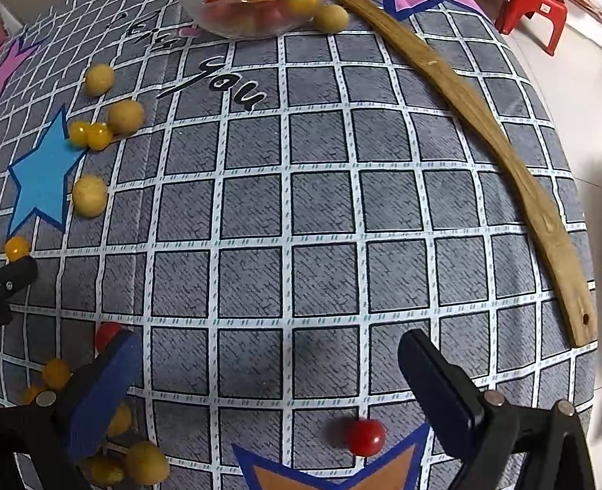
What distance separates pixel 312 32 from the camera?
20.5 cm

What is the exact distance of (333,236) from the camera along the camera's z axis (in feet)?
0.534

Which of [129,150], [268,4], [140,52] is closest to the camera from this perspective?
[268,4]

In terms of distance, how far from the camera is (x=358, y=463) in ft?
0.436

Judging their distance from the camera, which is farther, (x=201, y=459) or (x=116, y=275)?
(x=116, y=275)

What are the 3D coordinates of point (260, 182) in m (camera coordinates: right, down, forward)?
(-0.023, -0.036, 0.172)

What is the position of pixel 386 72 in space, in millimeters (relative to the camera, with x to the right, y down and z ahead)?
(64, -123, 189)

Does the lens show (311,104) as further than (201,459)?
Yes

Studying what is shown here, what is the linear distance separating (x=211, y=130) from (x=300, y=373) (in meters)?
0.155

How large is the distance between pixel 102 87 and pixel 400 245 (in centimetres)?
25.5

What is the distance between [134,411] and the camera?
0.464 ft

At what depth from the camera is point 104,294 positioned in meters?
0.159

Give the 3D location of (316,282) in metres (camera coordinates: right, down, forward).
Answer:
(0.008, 0.019, 0.158)

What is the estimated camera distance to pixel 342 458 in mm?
134

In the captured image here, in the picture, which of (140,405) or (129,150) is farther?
(129,150)

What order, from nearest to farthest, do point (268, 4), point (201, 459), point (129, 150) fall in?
point (201, 459) < point (268, 4) < point (129, 150)

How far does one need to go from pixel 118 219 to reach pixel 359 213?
148mm

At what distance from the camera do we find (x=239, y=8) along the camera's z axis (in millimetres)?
160

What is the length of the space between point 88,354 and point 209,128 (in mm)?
167

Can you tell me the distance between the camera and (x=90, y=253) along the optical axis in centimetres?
16.6

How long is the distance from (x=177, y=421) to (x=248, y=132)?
7.01 inches

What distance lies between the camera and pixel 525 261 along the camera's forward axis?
0.504 feet

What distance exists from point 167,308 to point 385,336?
11.9cm
